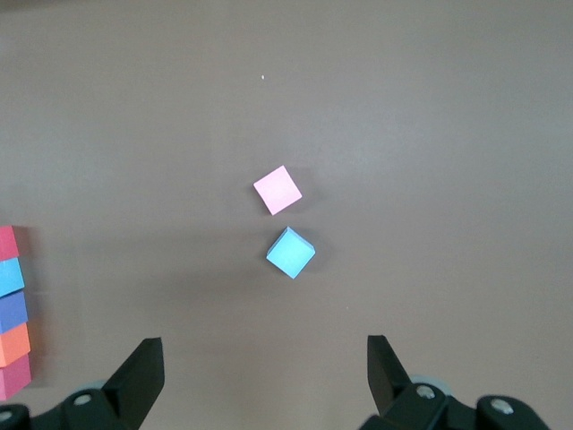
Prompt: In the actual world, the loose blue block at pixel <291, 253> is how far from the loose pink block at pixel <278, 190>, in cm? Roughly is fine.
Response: About 11 cm.

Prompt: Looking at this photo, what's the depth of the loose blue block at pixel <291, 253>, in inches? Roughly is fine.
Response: About 23 in.

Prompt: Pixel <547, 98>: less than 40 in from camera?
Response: Yes.

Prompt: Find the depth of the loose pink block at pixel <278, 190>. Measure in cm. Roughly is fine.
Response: About 58 cm.

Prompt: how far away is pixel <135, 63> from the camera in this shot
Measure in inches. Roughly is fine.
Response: About 24 in.

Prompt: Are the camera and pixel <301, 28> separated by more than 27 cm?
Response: Yes.

